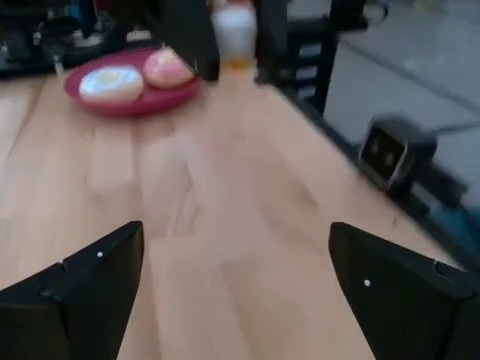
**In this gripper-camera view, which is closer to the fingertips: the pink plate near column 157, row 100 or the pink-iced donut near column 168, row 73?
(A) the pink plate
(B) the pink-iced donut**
A

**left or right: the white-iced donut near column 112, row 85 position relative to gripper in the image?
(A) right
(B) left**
B

